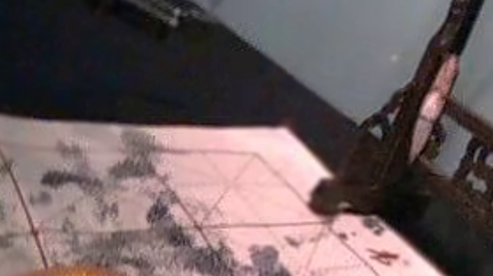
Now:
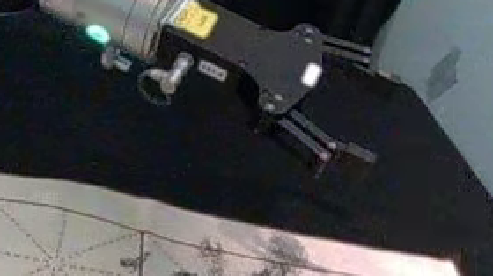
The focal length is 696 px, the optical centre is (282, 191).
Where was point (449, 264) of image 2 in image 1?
[283, 130]
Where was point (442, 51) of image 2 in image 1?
out of view
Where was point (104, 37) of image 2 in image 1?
out of view
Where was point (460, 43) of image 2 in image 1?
out of view
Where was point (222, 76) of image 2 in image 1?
out of view
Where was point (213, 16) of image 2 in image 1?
out of view
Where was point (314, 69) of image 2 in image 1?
out of view
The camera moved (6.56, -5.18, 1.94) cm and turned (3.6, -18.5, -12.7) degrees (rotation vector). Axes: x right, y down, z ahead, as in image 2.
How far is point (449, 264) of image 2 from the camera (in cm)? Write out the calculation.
Same point in image 1: (283, 130)
Lens distortion: small
Corrected for the turn = (283, 130) rotated by (-3.6, 18.5, 12.7) degrees = (523, 199)
Parallax in x = 523 - 449 = 74 px
Pixels from centre = 523 - 282 = 241 px
Depth = (focal length * move right - pixels from centre * move ahead) / parallax = (696 * 6.56 - 241 * 1.94) / 74 = (4565.76 - 467.54) / 74 = 4098.22 / 74 = 55.4 cm
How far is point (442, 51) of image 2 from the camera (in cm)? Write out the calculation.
Same point in image 1: out of view, so can't triangulate
Depth ≈ 86.6 cm
